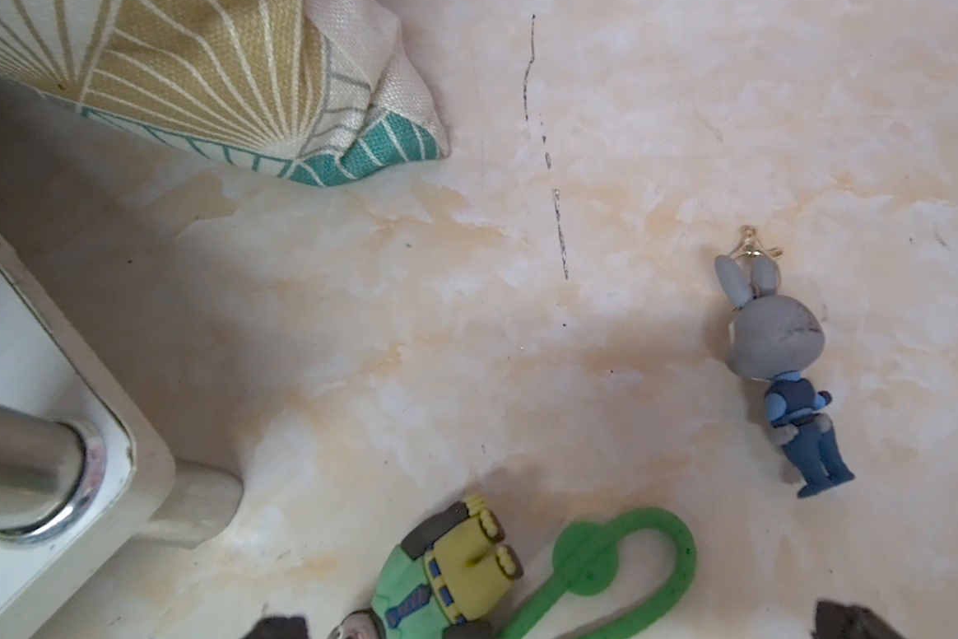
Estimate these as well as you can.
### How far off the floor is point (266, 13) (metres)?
Its height is 0.080 m.

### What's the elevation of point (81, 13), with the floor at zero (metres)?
It's 0.096 m up.

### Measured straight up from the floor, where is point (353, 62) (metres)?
It's 0.050 m up.

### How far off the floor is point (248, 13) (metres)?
Its height is 0.082 m.

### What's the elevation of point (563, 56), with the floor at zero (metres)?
It's 0.000 m up.

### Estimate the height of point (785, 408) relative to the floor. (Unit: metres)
It's 0.020 m up.

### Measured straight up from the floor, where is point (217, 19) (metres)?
It's 0.083 m up.

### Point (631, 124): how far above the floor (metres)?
It's 0.000 m up.

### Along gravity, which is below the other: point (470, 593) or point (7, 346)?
Point (470, 593) is lower.

